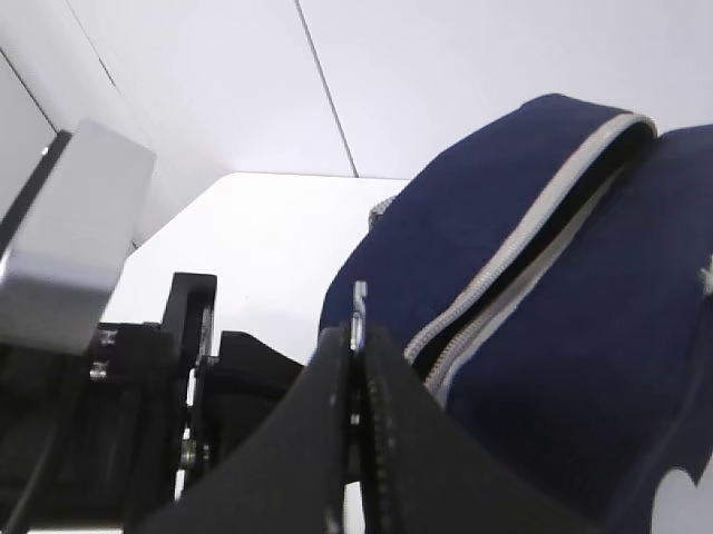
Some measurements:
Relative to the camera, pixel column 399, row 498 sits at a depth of 0.061 metres.
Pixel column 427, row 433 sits 0.077 metres from the camera.
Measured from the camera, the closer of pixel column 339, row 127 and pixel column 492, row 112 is pixel column 492, row 112.
